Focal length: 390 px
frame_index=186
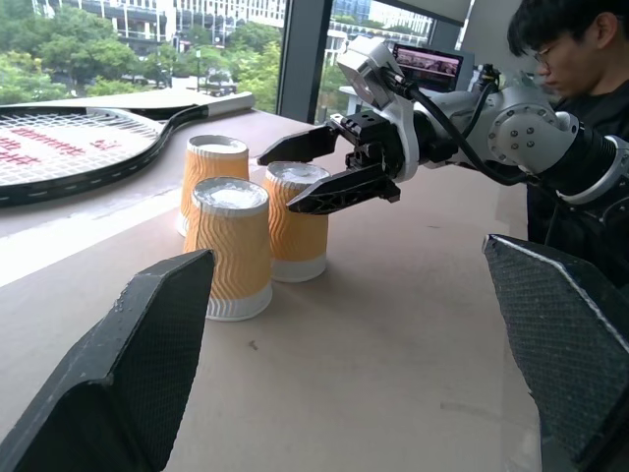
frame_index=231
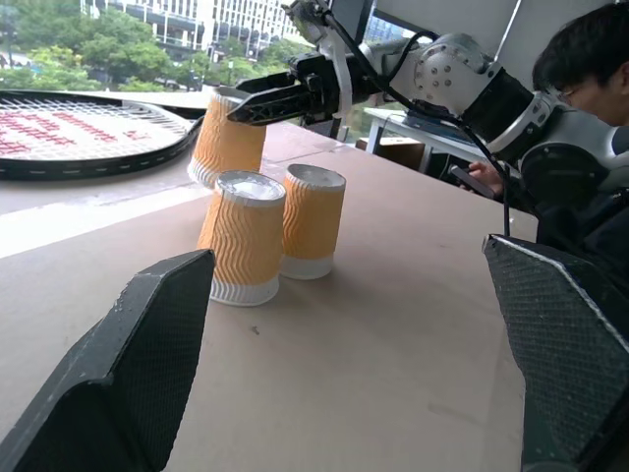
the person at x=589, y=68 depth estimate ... 0.78 meters.
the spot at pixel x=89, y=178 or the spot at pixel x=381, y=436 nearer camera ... The spot at pixel x=381, y=436.
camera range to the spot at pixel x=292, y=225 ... 0.32 meters.
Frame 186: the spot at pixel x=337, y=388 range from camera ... 0.24 meters.
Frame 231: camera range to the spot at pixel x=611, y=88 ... 0.78 meters.
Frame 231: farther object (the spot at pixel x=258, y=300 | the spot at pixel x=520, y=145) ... The spot at pixel x=520, y=145.
